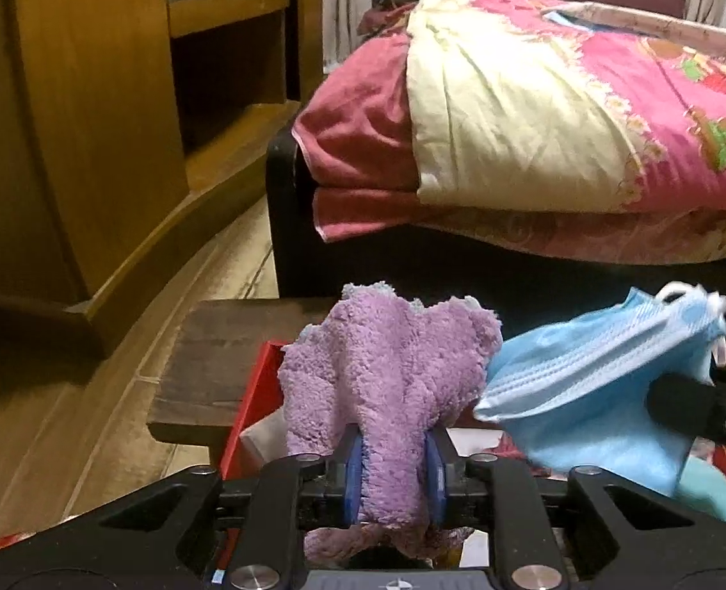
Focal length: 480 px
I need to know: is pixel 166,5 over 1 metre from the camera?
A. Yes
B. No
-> B
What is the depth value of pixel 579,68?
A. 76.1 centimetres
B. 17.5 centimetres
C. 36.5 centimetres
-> C
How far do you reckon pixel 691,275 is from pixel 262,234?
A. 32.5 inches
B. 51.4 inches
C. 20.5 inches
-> A
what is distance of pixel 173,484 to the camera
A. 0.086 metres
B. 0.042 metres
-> A
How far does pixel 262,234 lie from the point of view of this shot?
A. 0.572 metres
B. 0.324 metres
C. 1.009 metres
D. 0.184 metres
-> C
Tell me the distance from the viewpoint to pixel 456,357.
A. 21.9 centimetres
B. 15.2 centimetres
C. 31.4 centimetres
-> B
